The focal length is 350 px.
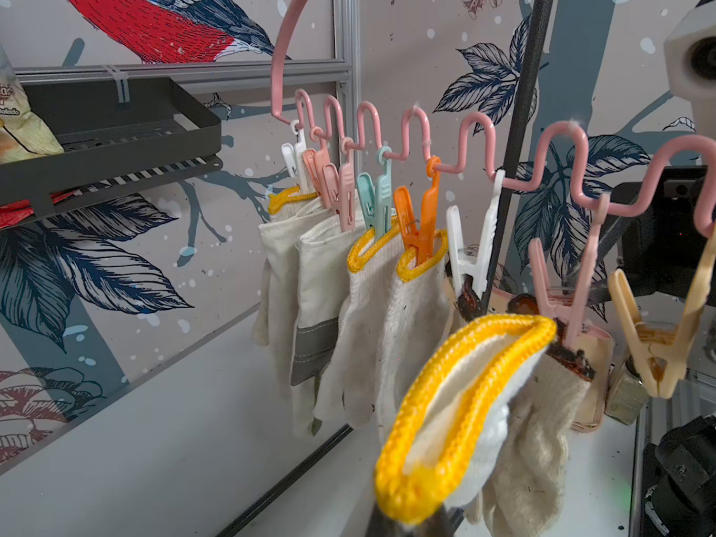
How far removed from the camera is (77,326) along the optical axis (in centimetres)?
59.2

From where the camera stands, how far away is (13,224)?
367mm

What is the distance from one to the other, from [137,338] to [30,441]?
7.02 inches

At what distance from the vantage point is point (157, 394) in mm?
608

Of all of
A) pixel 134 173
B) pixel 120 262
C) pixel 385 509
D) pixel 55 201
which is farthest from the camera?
pixel 120 262

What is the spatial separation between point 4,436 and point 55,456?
85 mm

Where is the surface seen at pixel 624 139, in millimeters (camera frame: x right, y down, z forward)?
(441, -200, 538)

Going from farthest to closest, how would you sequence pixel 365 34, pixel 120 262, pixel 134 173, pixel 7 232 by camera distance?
pixel 365 34, pixel 120 262, pixel 7 232, pixel 134 173

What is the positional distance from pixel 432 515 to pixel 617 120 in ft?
2.223

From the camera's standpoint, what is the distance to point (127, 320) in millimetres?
643

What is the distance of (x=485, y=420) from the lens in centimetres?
8.7

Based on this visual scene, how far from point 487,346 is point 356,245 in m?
0.169

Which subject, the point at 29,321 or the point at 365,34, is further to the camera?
the point at 365,34

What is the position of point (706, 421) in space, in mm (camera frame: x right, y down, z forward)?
(393, 162, 350)

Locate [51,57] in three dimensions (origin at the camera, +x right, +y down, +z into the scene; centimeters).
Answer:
(-36.6, -23.9, 48.3)

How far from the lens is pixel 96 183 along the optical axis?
1.406ft

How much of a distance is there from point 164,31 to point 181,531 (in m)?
0.629

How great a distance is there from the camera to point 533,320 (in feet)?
0.337

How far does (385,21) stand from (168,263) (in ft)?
1.972

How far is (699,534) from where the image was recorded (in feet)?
1.149

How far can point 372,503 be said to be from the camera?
0.073 m

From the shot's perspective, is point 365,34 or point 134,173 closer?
point 134,173

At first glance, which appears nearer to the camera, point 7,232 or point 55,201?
point 55,201
